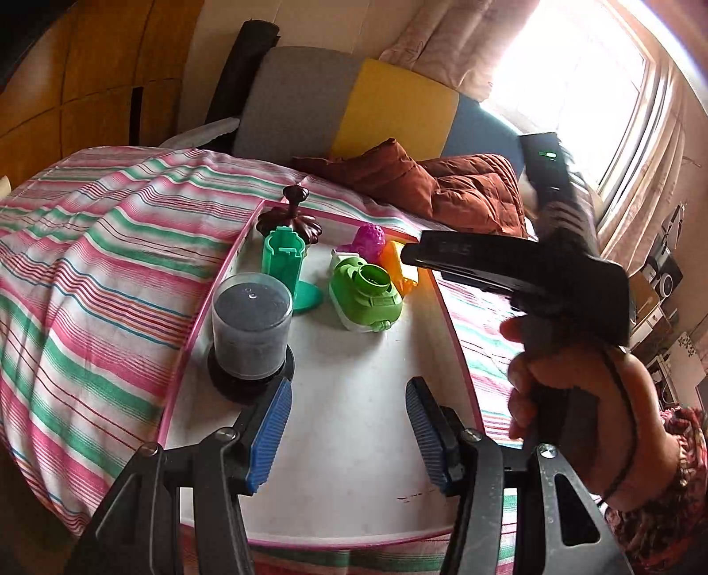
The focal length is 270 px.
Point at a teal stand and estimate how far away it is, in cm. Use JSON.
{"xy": [291, 256], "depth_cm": 17.4}
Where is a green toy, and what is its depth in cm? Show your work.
Pixel: (367, 302)
Edge pixels: (336, 310), (390, 280)
Size in the image = √((390 - 336)² + (310 - 280)²) = 62 px
True size ≈ 4.8 cm
Depth = focal length · true size / size in the image = 270 · 4.8 / 62 = 20.9 cm
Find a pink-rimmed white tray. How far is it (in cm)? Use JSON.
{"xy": [348, 482], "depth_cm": 13.8}
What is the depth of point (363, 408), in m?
0.176
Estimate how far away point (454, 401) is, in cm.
18.8
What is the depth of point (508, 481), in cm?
6.1
